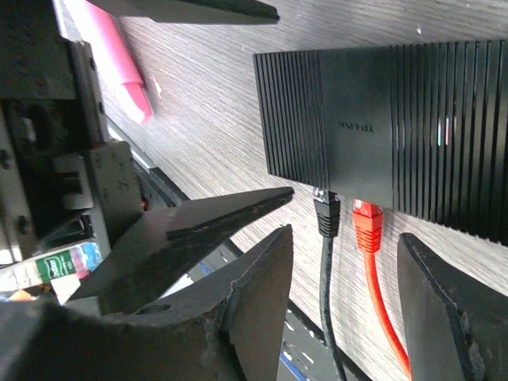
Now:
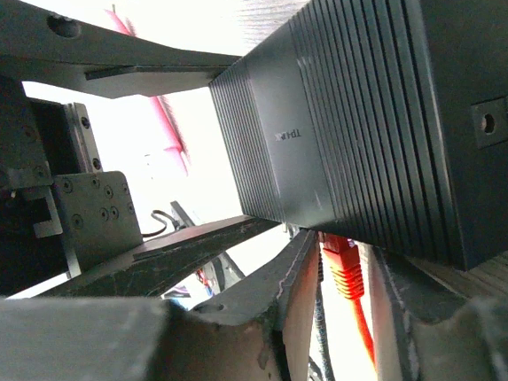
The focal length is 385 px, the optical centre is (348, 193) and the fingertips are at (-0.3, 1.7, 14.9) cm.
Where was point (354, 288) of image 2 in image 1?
[375, 244]
